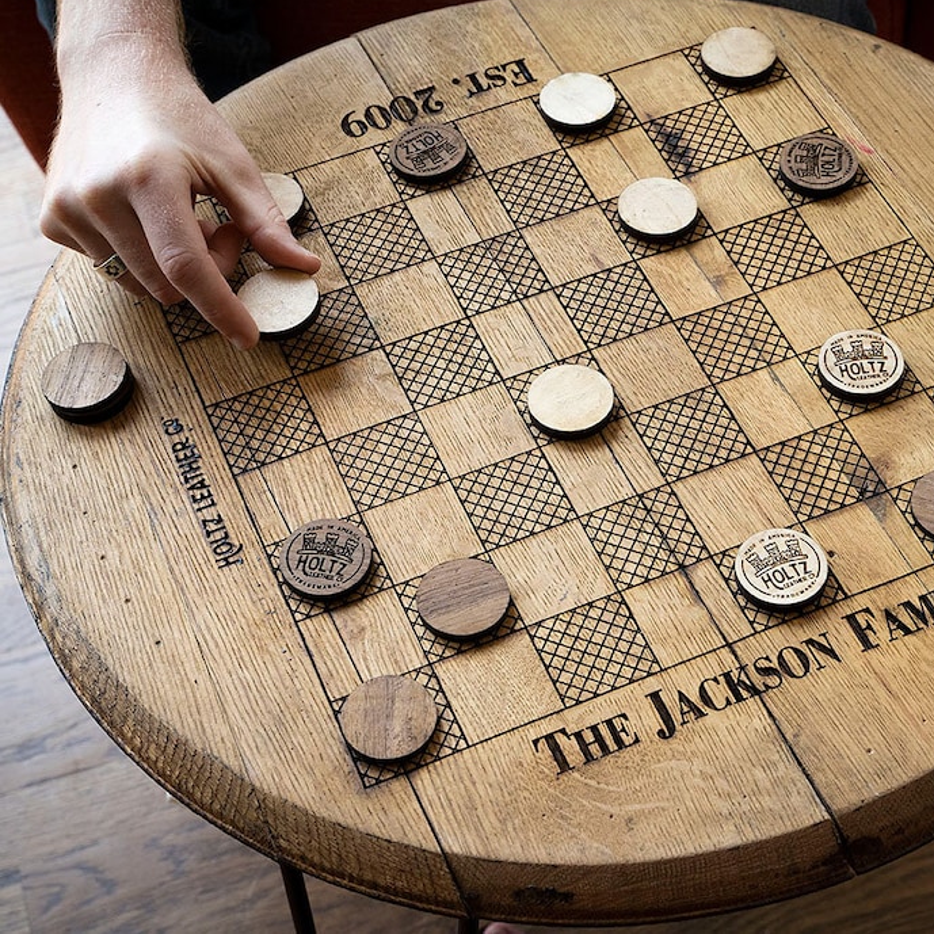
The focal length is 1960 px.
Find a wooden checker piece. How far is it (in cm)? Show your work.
Position in the image: (388, 719)
Edges: (340, 729), (437, 708)
Apparent size = √((437 - 340)² + (729 - 708)²) = 99 px
Physical size ≈ 4.4 cm
Distance = focal length · physical size / apparent size = 1960 · 4.4 / 99 = 87.1 cm
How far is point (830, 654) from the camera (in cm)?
89.9
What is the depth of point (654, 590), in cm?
92.4
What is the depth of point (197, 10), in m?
1.328
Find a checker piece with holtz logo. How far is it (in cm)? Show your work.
Position in the image: (781, 568)
Edges: (734, 563), (828, 574)
Apparent size = √((828 - 734)² + (574 - 563)²) = 95 px
Physical size ≈ 4.5 cm
Distance = focal length · physical size / apparent size = 1960 · 4.5 / 95 = 92.8 cm
